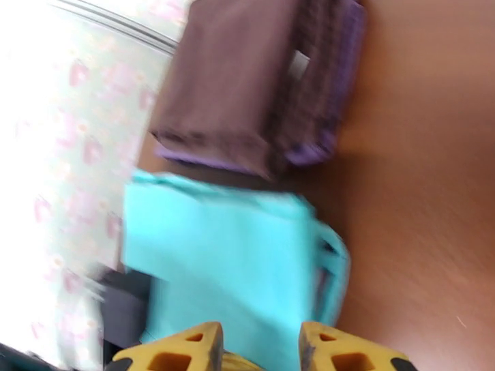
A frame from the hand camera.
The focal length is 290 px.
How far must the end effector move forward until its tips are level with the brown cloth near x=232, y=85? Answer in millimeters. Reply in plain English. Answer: The brown cloth near x=232, y=85: 191 mm.
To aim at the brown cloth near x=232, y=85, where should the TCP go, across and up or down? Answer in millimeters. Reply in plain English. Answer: 32 mm to the left and 51 mm up in the gripper's own frame.
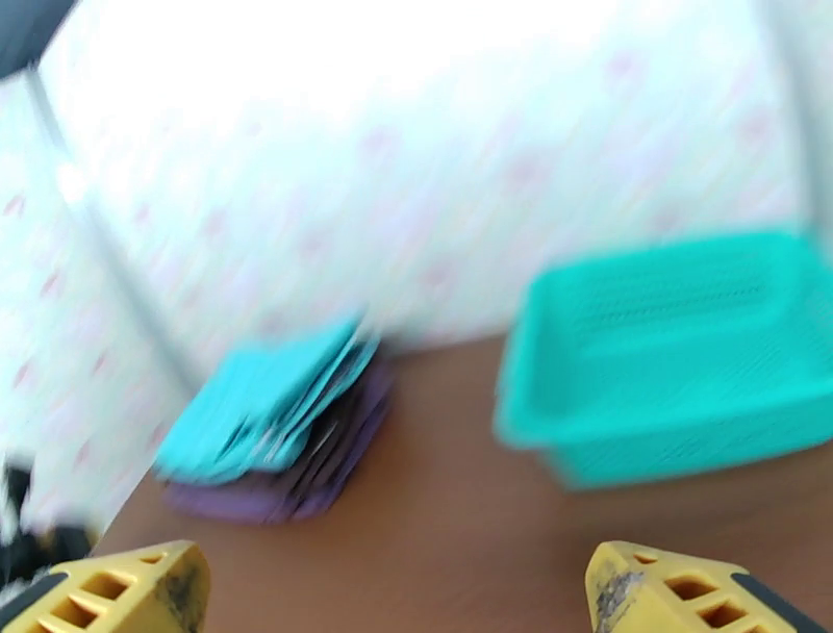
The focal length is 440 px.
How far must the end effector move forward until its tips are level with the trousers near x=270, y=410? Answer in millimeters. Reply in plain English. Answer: The trousers: 326 mm.
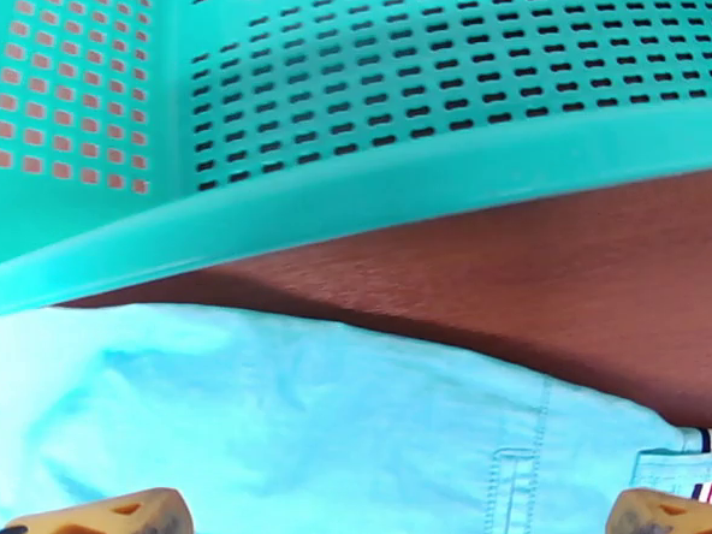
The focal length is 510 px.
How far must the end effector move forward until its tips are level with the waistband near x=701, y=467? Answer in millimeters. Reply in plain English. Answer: The waistband near x=701, y=467: 47 mm.
